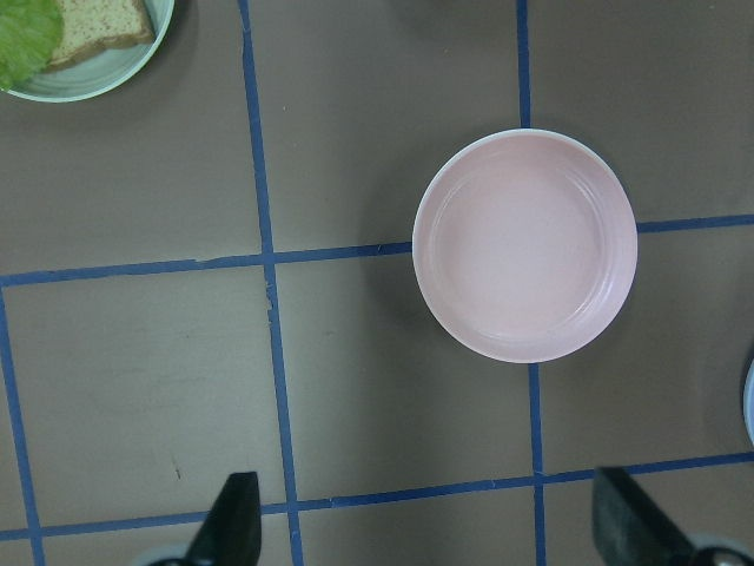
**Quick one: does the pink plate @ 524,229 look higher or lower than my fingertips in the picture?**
higher

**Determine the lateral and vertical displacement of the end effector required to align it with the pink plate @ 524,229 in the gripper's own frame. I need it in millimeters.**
right: 122 mm / up: 72 mm

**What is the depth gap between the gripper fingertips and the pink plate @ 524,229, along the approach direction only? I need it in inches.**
14.0 in

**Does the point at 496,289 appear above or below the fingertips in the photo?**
above

